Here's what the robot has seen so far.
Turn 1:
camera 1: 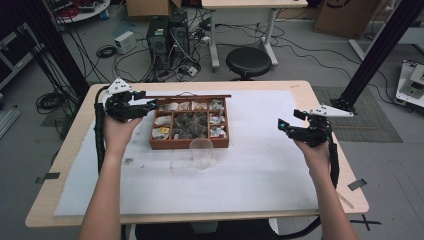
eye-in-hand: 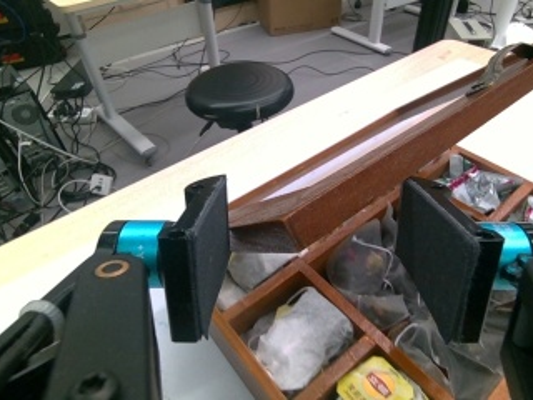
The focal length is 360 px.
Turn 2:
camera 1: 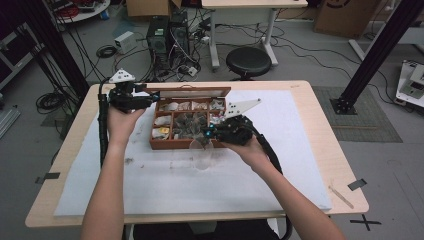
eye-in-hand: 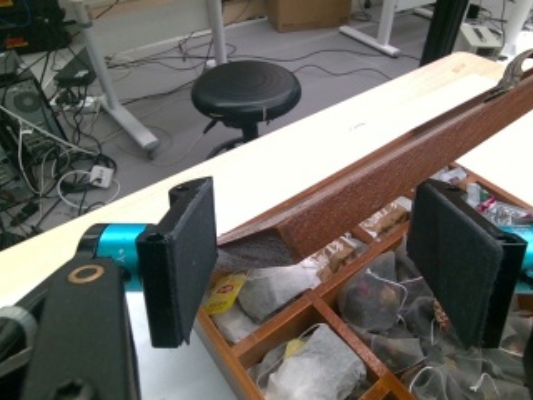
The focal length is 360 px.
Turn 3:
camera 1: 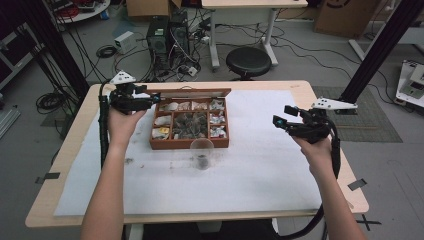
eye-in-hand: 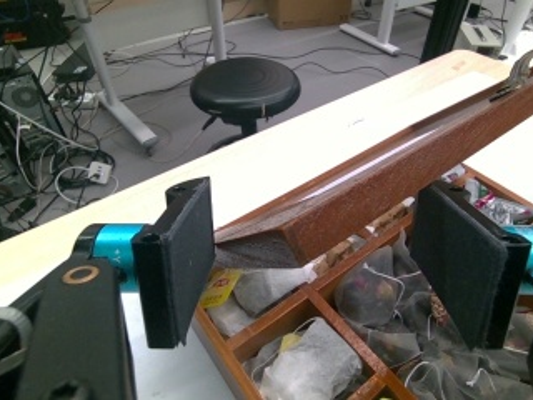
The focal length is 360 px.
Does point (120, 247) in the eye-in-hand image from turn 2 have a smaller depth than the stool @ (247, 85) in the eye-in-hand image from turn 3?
Yes
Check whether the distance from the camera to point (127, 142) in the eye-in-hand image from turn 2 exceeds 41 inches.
Yes
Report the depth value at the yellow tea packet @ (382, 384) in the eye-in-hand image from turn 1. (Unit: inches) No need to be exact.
Approximately 7 inches
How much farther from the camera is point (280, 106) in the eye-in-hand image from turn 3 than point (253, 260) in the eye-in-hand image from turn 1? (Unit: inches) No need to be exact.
28 inches
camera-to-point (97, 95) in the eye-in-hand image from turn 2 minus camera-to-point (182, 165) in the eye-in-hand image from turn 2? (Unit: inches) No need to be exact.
Approximately 15 inches
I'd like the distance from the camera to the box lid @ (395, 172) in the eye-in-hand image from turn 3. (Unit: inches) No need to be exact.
Approximately 3 inches
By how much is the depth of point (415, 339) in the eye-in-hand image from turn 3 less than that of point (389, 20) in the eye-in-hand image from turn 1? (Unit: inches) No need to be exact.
92 inches
